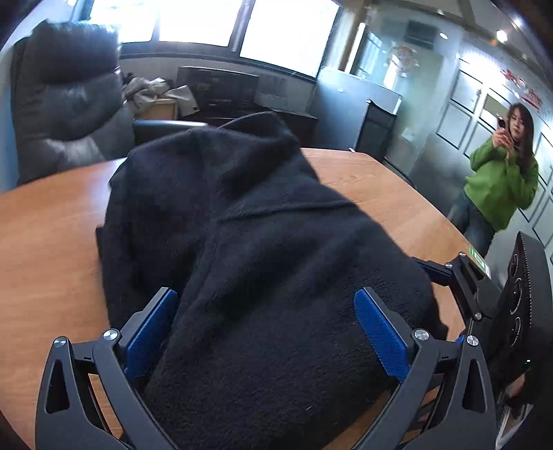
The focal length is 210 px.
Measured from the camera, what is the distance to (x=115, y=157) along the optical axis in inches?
26.76

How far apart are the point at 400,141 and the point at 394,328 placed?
1832 mm

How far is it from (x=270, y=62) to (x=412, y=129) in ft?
4.306

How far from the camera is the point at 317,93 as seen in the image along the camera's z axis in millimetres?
1753

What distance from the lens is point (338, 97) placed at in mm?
1583

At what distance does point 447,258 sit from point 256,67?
182.6cm

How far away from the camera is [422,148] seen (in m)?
1.266

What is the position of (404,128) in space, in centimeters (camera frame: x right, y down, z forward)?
(108.6, -80.7, 133.5)

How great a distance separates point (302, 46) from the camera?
1440mm

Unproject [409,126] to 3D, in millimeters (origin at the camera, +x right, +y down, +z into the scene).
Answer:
(1118, -820, 1294)

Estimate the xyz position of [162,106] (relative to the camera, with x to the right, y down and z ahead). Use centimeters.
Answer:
(-57.5, -64.5, 88.5)

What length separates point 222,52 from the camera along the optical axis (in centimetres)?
118.5

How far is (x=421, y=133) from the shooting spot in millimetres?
1229

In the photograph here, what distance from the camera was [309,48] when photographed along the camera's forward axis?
148.0 cm

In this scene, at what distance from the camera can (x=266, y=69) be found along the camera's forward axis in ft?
4.779

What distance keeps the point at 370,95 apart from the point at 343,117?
1.103 feet
